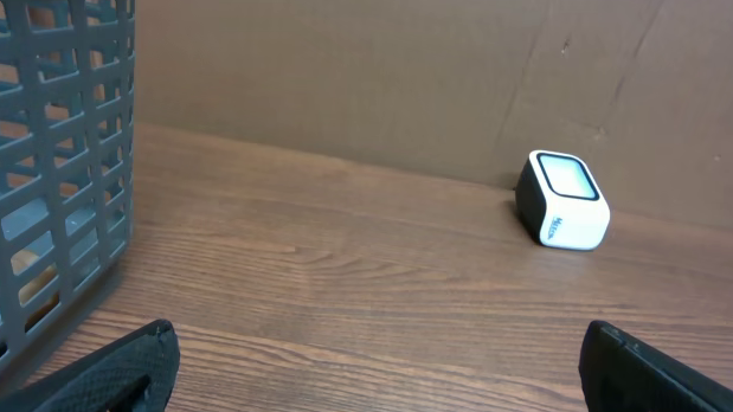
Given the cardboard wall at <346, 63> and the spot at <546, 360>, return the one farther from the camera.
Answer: The cardboard wall at <346, 63>.
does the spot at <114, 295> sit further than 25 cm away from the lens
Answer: Yes.
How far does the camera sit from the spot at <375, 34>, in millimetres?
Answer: 550 mm.
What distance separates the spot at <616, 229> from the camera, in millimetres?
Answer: 581 mm.
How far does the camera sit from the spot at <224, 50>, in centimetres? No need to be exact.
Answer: 58 cm.
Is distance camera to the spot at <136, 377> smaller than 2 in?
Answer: No.
